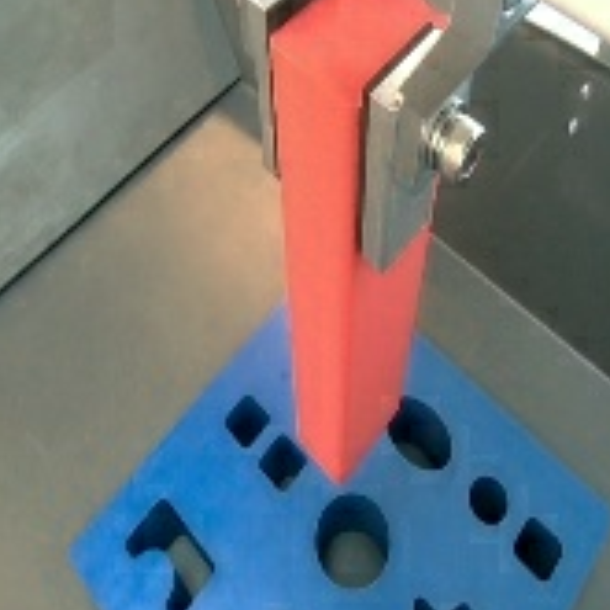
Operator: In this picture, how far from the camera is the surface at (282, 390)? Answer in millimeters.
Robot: 383 mm, roughly.
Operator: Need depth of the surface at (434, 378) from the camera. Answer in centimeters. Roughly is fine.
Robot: Depth: 38 cm.
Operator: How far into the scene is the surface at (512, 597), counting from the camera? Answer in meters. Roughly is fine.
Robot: Somewhere near 0.32 m.
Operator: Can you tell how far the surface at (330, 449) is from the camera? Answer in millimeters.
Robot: That's 219 mm.
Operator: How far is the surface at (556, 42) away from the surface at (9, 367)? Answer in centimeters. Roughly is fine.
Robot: 44 cm or so.
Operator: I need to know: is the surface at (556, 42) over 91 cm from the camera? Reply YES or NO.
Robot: NO
